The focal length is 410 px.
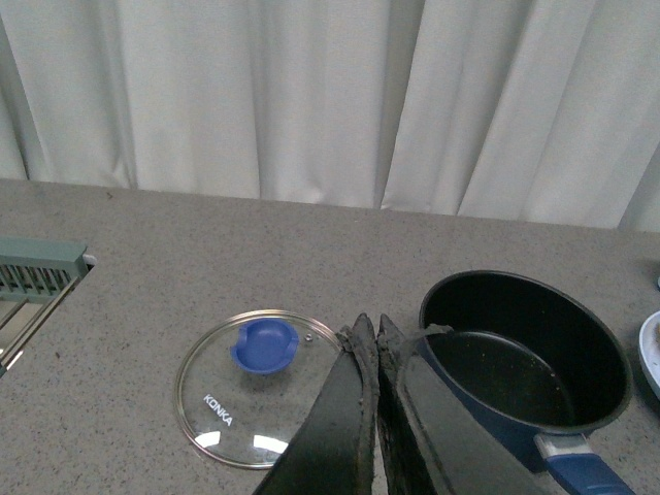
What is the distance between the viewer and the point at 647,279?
56.8cm

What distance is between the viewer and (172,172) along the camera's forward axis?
2.159ft

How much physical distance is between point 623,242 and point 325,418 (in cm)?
73.8

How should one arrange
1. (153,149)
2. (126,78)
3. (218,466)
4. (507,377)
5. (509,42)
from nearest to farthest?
1. (218,466)
2. (507,377)
3. (509,42)
4. (126,78)
5. (153,149)

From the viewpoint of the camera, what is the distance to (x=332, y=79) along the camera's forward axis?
1.810 feet

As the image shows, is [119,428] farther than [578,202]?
No

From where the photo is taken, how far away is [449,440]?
0.063m

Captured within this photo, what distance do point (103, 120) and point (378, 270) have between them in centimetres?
47.3

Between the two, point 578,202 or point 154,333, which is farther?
point 578,202

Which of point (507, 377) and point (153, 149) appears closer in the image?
point (507, 377)

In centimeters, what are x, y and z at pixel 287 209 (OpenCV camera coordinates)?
(-6.7, -7.0, 65.1)

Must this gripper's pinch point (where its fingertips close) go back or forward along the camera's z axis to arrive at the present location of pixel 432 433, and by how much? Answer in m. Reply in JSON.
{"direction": "back", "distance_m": 0.038}

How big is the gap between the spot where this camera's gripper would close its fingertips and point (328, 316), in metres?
0.372

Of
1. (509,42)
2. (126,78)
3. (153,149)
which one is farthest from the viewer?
(153,149)

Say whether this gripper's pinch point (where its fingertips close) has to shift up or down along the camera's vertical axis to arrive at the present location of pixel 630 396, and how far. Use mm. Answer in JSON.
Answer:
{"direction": "down", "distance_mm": 89}

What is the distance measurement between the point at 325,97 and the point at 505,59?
9.56 inches

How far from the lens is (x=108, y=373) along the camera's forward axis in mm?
392

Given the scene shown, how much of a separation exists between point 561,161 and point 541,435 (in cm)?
46.6

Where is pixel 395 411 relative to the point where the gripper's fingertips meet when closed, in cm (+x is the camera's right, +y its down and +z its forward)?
(0.2, 1.2, -2.3)

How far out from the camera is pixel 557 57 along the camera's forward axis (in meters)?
0.510

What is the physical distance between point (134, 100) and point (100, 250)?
0.735 ft

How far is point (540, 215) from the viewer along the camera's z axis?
26.30 inches

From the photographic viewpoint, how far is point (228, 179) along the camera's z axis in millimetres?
655

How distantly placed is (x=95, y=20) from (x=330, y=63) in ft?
1.054

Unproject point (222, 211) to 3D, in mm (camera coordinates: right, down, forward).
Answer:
(-166, -65, 636)

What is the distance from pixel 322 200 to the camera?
0.673 m

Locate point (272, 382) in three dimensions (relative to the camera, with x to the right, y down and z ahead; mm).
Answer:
(-54, 122, 392)
